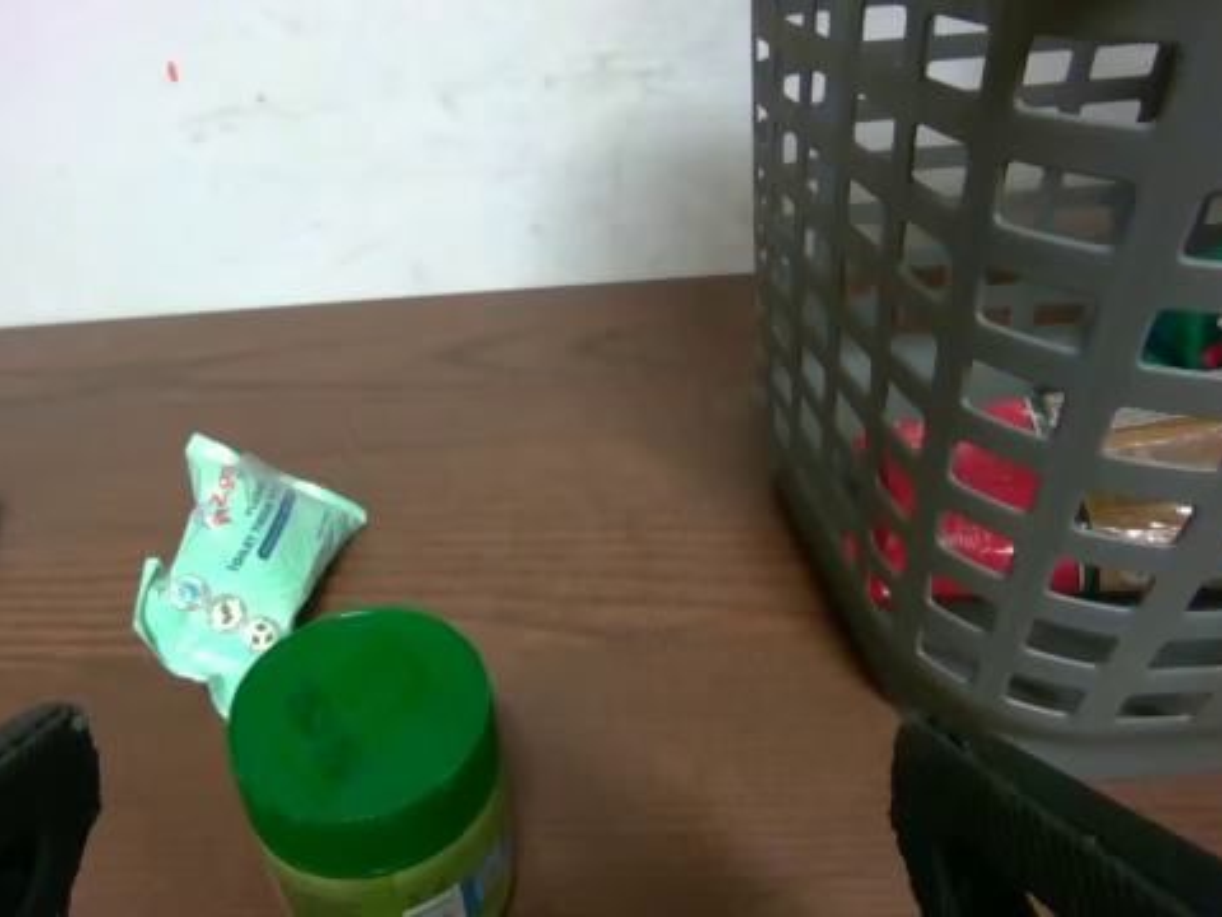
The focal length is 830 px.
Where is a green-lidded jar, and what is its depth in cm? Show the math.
Pixel: (362, 717)
Edge pixels: (236, 773), (500, 759)
Size in the image = √((500 - 236)² + (773 - 759)²) = 264 px
True size ≈ 6.3 cm
Distance = focal length × true size / size in the image = 830 × 6.3 / 264 = 19.8 cm
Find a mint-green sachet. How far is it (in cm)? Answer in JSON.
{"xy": [271, 526], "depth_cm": 33.6}
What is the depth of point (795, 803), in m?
0.26
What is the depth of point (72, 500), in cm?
43.5
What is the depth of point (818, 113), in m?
0.25
